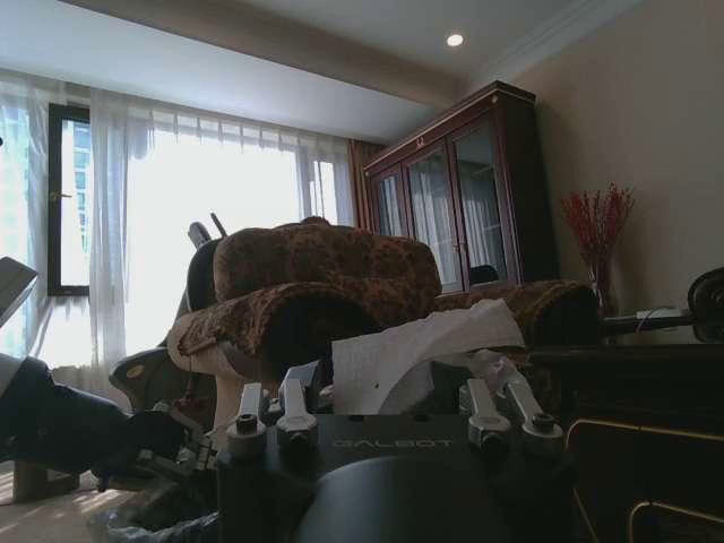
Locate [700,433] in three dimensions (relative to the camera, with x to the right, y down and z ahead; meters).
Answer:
(0.394, 0.182, 0.502)

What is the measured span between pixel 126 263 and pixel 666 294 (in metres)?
3.352

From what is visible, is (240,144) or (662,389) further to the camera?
(240,144)

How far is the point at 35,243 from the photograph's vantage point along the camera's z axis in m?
2.800

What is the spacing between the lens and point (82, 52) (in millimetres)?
2639

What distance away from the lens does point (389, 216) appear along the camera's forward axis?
3.888 metres

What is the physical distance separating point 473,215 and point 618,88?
1.125 m

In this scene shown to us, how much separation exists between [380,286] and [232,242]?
1.827 feet

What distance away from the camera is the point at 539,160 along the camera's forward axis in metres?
2.988

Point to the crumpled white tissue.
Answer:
[419, 352]

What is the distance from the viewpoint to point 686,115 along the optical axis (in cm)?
232.3

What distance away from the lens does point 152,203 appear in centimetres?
319.8

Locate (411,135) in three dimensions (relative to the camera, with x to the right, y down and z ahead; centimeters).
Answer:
(42.6, -109.8, 347.0)

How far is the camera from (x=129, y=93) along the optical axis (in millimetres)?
3131

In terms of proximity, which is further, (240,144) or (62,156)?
(240,144)

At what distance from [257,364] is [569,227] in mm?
2593

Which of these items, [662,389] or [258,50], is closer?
[662,389]

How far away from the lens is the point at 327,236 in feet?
5.624
